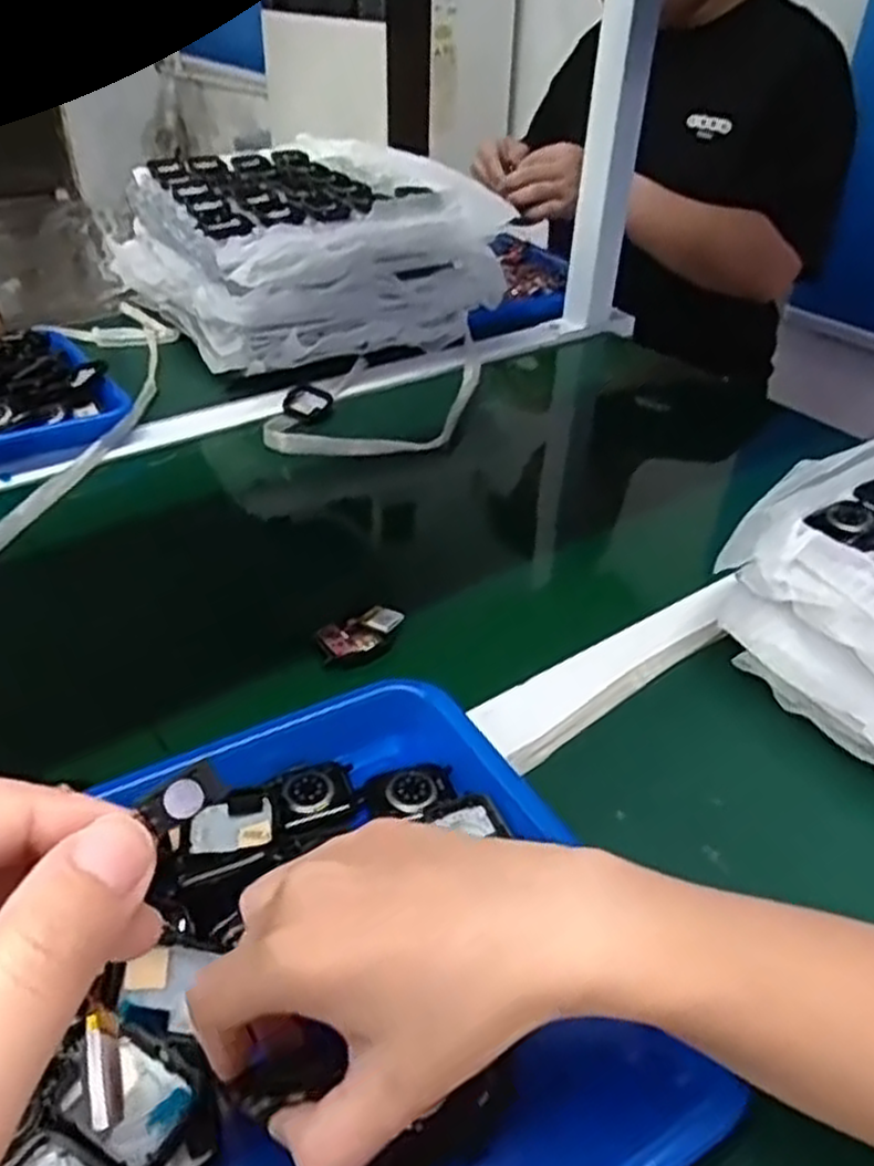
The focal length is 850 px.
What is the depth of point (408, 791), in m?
0.403
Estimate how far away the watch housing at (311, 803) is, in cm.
40.1
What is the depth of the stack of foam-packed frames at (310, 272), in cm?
90.4
